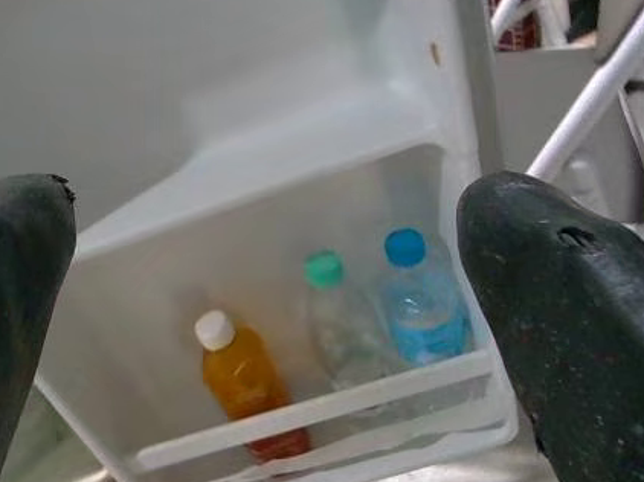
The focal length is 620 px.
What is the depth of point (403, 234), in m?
0.490
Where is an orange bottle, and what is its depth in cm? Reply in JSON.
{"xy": [243, 379], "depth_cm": 55.0}
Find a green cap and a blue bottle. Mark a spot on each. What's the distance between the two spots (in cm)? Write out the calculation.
Green cap: pixel (324, 267), depth ≈ 51.3 cm
Blue bottle: pixel (421, 301), depth ≈ 51.2 cm
Difference in the image plane ≈ 8.5 cm
Depth difference = 51.3 − 51.2 = 0.1 cm
Distance = √(difference in the image plane² + depth difference²) = √(8.5² + 0.1²) = 8.5 cm
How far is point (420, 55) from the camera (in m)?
0.385
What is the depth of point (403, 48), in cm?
39.8
